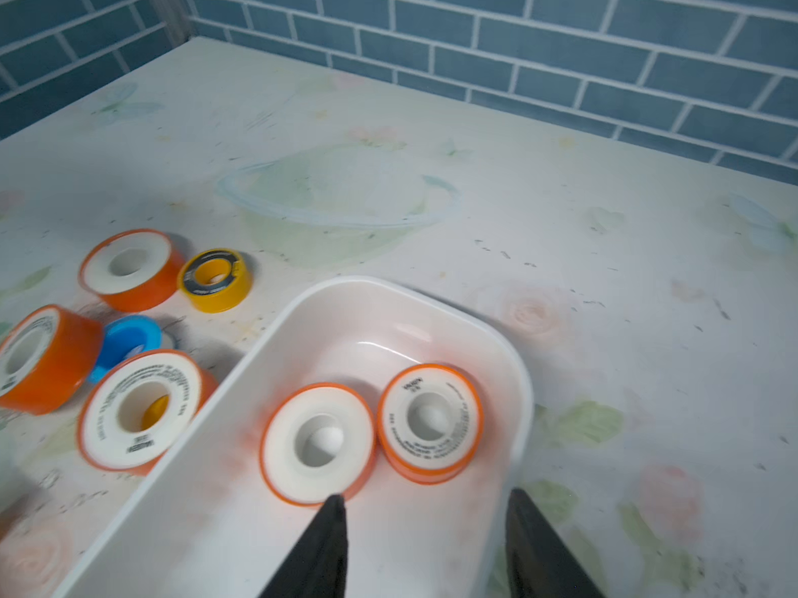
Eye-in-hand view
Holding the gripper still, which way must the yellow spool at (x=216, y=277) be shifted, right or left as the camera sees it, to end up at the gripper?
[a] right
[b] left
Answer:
[a]
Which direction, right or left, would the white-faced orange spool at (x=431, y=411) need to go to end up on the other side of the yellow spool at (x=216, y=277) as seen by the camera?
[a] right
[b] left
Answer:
[b]
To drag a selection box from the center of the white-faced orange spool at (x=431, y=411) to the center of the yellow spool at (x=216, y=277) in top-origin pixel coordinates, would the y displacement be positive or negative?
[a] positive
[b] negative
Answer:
[b]
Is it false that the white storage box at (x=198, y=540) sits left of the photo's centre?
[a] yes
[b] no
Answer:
[b]
